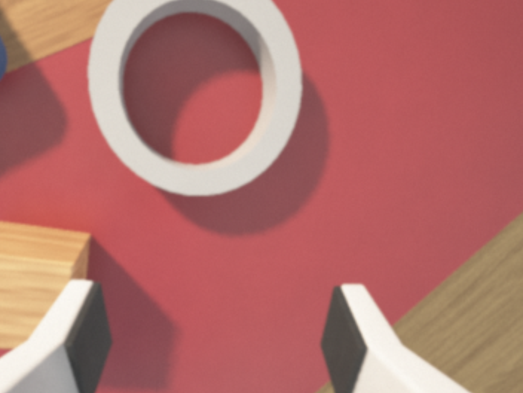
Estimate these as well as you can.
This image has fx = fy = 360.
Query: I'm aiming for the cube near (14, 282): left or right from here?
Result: Easy: left.
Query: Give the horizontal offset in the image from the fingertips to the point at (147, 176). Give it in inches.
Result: 1.4 inches to the left.
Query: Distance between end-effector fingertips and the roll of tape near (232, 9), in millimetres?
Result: The fingertips are 143 millimetres from the roll of tape near (232, 9).
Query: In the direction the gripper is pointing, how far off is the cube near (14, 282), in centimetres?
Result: I'd say 5.1 centimetres.
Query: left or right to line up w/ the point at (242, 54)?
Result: That's right.
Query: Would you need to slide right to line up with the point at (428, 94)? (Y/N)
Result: Y
